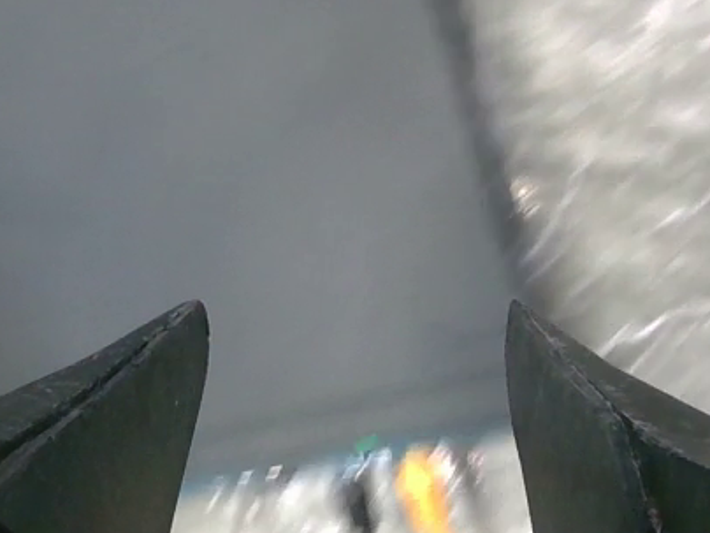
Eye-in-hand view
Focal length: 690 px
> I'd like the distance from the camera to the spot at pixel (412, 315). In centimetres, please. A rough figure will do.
About 24 cm from the camera.
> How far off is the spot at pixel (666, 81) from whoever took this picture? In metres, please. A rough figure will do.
Roughly 0.25 m from the viewpoint.
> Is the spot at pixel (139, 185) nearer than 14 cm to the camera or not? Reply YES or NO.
NO
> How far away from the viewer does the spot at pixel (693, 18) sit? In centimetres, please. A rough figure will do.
Roughly 24 cm from the viewpoint.
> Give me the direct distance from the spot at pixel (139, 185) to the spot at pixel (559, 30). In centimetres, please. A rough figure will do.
It's about 18 cm.
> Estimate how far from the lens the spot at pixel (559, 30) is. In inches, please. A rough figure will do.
Roughly 10 in.
